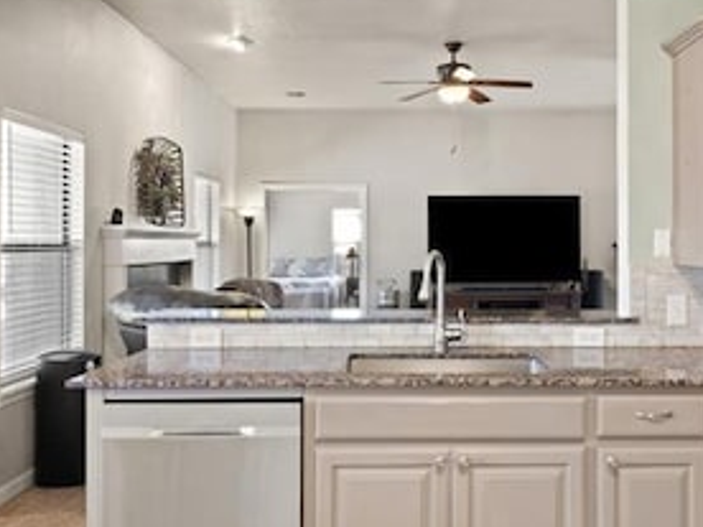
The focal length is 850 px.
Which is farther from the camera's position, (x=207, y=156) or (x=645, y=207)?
(x=207, y=156)

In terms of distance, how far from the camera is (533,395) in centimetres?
264

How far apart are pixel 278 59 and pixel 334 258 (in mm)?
2913

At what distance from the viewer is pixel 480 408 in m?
2.65

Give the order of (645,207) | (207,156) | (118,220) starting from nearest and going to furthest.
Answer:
1. (645,207)
2. (118,220)
3. (207,156)

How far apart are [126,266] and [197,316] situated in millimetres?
2041

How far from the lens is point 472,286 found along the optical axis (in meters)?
8.28

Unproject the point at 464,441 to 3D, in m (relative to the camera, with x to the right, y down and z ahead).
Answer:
(0.36, 0.55, 2.66)

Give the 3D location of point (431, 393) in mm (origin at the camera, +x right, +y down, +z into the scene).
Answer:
(254, 399, 2659)

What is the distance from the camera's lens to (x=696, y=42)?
9.89 feet

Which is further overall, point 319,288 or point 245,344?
point 319,288

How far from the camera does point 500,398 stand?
2639mm

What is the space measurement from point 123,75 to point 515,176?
14.5 ft

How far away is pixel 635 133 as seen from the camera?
330 cm

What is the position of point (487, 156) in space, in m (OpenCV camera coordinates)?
(1.41, -1.11, 8.67)

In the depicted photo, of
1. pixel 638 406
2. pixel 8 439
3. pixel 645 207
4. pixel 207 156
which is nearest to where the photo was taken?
pixel 638 406

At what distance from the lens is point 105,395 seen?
8.90 ft

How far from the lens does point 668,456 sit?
8.55ft

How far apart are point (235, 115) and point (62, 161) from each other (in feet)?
13.3

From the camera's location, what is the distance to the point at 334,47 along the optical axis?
19.1 feet

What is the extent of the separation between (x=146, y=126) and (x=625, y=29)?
3634mm

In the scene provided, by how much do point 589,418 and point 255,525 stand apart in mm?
1080
